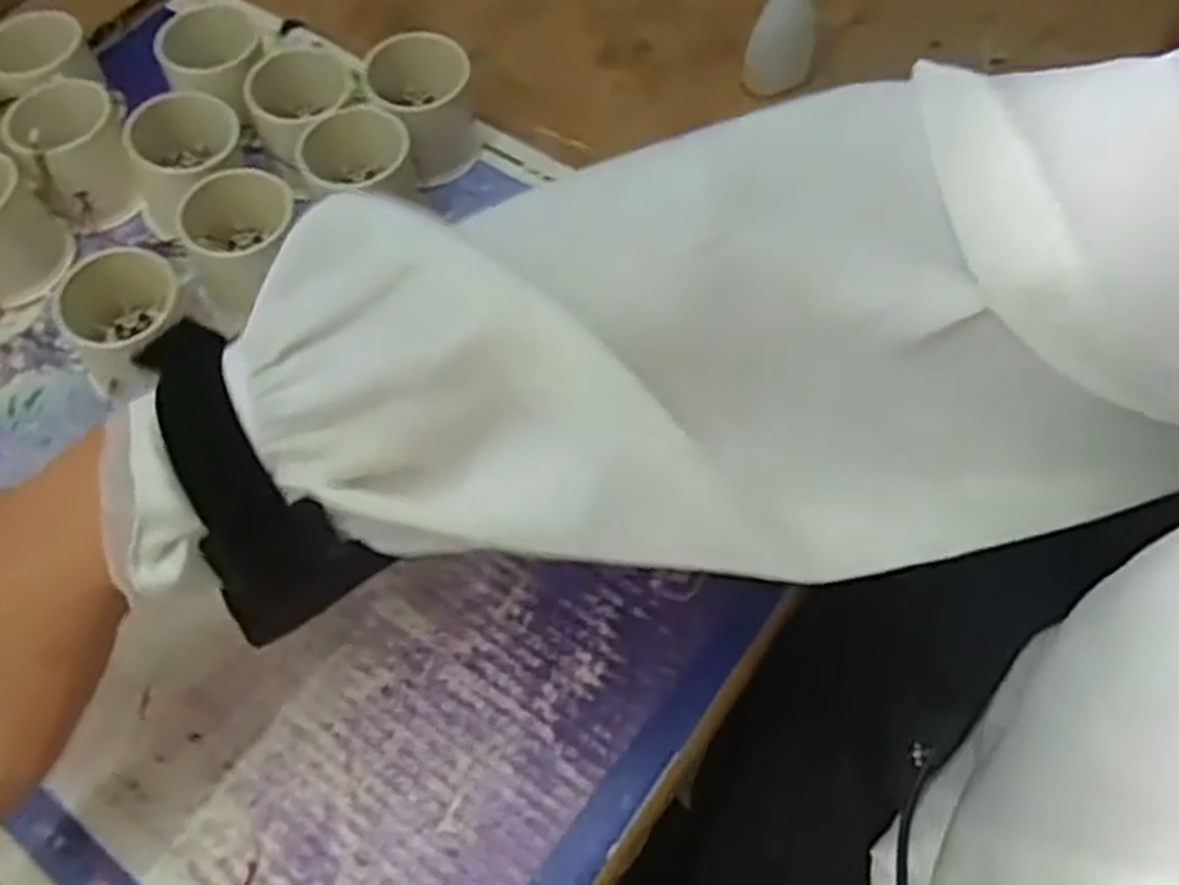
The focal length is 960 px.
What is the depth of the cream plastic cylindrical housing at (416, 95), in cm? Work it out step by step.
Edges: (422, 31), (422, 185)
Real size ≈ 7.7 cm
Apparent size = 185 - 31 = 154 px
Distance from the camera = focal length × real size / apparent size = 960 × 7.7 / 154 = 48.0 cm
